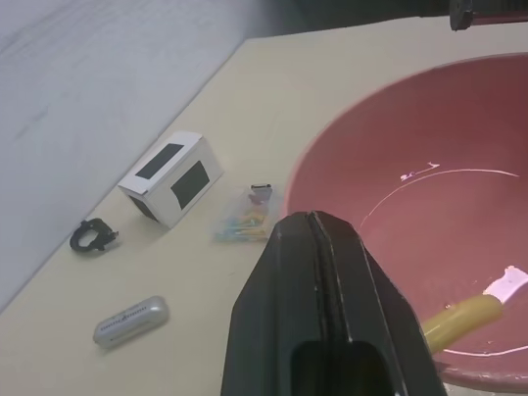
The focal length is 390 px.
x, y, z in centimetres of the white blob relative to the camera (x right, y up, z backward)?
(9.2, -3.3, -15.6)
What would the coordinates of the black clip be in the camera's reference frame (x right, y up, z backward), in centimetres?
(-26.4, -4.8, -53.6)
